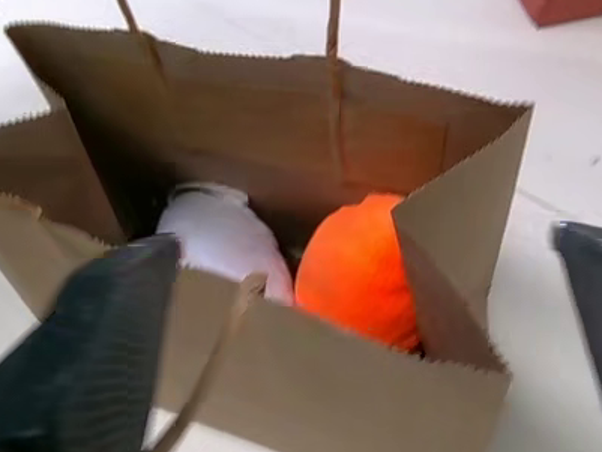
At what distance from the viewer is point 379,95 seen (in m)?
0.200

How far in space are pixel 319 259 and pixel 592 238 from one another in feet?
0.477

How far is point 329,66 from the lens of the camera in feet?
0.650

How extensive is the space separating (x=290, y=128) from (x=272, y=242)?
6.5 cm

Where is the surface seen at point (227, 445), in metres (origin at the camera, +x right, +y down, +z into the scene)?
(-0.033, 0.097, 0.271)

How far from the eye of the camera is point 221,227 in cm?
26.3

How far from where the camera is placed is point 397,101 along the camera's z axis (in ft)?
0.651

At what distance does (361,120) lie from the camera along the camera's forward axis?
0.213m

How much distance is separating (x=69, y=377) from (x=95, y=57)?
0.634 feet

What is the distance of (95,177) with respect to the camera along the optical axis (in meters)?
0.260

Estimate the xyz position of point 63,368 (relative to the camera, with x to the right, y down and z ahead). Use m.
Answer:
(-0.026, 0.015, 0.065)

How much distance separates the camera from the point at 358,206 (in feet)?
0.802

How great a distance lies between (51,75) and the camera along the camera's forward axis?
24.5 cm

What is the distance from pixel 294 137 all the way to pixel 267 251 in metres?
0.058

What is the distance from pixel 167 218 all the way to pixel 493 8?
282mm

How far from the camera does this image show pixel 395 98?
0.647ft

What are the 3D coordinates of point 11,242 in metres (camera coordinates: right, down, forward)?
(-0.095, 0.005, 0.196)

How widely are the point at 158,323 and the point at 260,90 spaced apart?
14.6cm
